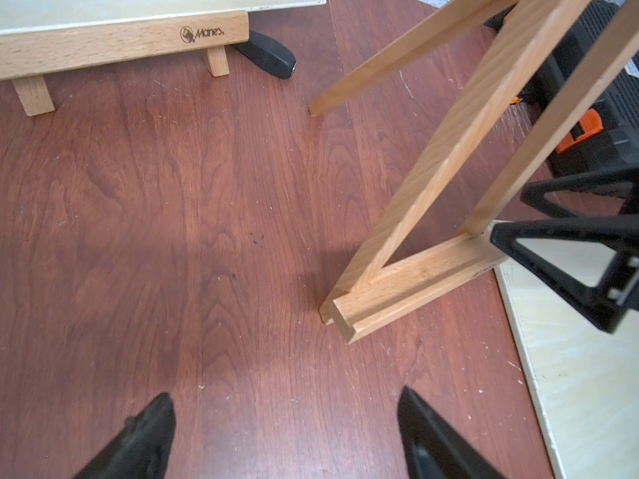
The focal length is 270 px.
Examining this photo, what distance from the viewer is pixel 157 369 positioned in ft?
0.564

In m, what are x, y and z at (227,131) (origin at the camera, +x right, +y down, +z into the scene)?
(-0.090, -0.097, 0.253)

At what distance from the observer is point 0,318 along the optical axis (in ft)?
0.474

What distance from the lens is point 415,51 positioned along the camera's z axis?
0.699 feet

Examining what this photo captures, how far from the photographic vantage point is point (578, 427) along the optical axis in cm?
30.8

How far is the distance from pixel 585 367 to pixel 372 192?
0.308 m

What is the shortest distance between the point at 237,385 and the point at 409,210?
163 millimetres

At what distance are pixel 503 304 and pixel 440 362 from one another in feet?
0.383

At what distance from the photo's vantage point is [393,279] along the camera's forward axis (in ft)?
0.712

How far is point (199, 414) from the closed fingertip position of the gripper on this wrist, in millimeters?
124

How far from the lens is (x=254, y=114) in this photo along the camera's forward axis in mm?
272

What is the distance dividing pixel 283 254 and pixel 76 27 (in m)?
0.209

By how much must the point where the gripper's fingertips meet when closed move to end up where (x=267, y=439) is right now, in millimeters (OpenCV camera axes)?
(-27, 82, 94)

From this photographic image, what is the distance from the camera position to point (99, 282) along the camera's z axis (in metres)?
0.173

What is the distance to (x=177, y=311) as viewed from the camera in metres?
0.188

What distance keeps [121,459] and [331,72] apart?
0.374 m

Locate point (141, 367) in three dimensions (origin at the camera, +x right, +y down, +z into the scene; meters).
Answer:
(-0.122, 0.082, 0.168)

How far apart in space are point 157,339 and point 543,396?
374mm

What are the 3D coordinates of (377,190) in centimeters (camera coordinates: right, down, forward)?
(6.2, -5.0, 30.7)

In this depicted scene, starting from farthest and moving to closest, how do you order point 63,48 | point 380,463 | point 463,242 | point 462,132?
point 463,242 → point 380,463 → point 63,48 → point 462,132

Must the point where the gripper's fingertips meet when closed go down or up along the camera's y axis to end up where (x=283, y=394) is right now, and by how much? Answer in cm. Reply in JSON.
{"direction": "down", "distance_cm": 5.9}

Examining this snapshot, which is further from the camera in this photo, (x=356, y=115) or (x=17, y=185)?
(x=356, y=115)

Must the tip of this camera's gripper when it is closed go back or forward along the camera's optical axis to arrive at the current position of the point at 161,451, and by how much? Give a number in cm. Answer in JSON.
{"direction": "back", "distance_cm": 1.7}

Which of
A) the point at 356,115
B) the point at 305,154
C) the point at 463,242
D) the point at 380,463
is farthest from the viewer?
the point at 356,115

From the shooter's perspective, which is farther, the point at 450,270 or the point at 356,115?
the point at 356,115

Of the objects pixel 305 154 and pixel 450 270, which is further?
pixel 305 154

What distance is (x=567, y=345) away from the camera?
1.114 ft
